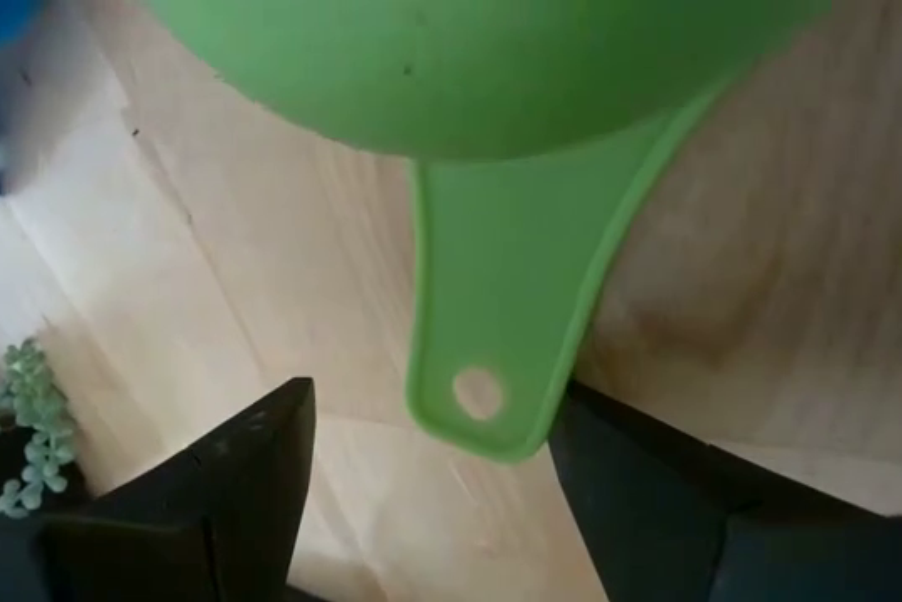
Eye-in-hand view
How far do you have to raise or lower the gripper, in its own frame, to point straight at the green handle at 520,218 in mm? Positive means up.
39

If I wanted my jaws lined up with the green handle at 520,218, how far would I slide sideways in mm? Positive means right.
10

